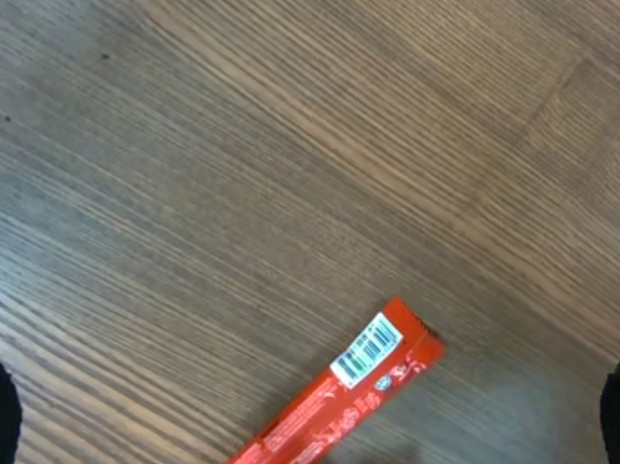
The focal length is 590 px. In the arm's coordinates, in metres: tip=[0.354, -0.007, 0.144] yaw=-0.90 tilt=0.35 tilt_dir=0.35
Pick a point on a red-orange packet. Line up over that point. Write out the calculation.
Red-orange packet: pixel (397, 347)
Going straight down, the gripper lands at: (271, 219)
Error right in the picture ~ 0.055 m
Error up in the picture ~ -0.056 m
Picture right, in the arm's axes = (cos(yaw), sin(yaw)) = (cos(-0.90), sin(-0.90)) = (0.622, -0.783)
Picture up, in the arm's axes = (-sin(yaw), cos(yaw)) = (0.783, 0.622)
Move = error right * picture right + error up * picture up = 0.055 * (0.622, -0.783) + (-0.056) * (0.783, 0.622) = (-0.010, -0.078) m
New position = tip + move = (0.354, -0.007) + (-0.010, -0.078) = (0.344, -0.085) m
Length of the move = sqrt((-0.010)**2 + (-0.078)**2) = 0.079 m
Lined up to begin with (within 0.02 m)? 0.079 >= 0.02, so no
